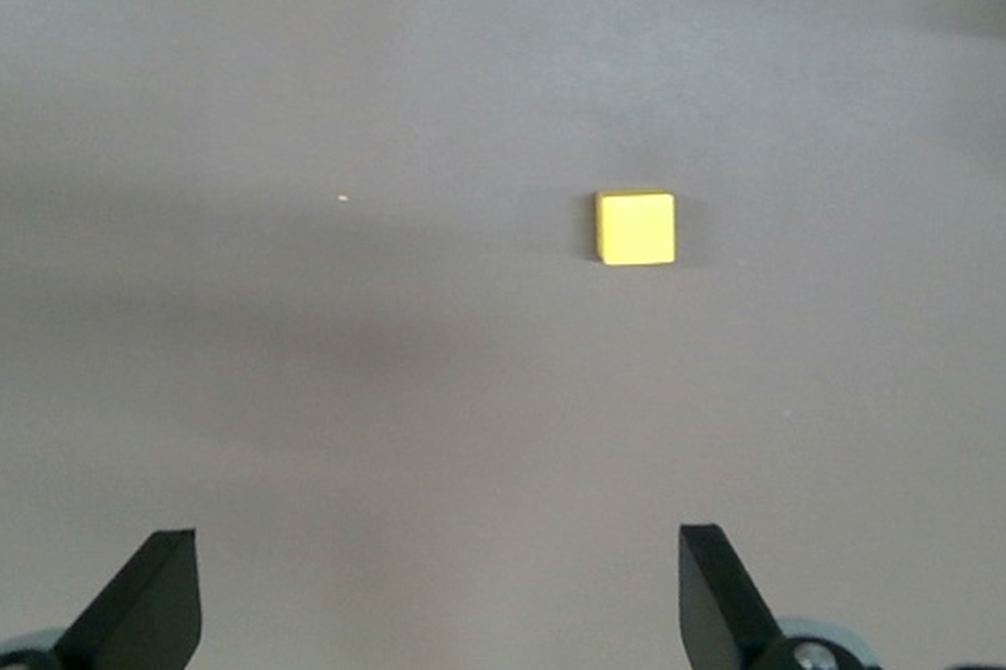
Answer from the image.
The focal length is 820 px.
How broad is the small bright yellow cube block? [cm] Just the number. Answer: 5.4
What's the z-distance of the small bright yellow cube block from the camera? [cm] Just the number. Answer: 57.9
